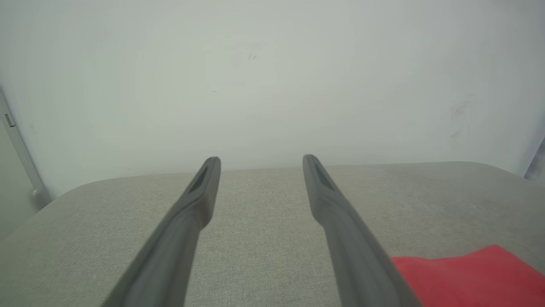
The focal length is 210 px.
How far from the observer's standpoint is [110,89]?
1.757 feet

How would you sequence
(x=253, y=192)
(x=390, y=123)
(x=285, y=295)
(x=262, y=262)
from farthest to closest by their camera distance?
1. (x=390, y=123)
2. (x=253, y=192)
3. (x=262, y=262)
4. (x=285, y=295)

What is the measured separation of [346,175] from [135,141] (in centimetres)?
58.5

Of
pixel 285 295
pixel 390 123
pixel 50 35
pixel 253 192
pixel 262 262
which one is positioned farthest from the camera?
pixel 390 123

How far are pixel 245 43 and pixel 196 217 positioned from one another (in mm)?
543

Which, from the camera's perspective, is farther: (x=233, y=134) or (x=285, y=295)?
(x=233, y=134)

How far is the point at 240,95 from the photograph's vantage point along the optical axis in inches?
23.04

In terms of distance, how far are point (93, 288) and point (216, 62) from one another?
501mm

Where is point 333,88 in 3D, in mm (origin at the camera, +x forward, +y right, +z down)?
(614, 180, -168)

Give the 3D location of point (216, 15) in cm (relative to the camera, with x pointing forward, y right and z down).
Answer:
(50.3, -13.5, -31.6)

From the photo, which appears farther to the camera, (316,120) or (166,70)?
(316,120)

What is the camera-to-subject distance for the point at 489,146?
2.619 feet

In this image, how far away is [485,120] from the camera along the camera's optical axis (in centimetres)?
74.4

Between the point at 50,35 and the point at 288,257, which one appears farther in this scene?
the point at 50,35

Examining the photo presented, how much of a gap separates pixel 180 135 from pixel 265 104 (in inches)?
10.37

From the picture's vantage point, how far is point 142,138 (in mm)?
598

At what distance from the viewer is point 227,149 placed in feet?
2.11

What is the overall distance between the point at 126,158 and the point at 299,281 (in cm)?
61.4

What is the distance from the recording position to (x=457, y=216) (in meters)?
0.33

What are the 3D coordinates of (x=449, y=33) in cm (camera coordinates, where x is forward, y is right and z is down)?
(59.8, 52.7, -33.0)

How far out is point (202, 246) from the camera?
0.27m

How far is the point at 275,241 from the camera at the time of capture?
0.930 feet

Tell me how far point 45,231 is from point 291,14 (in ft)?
2.13
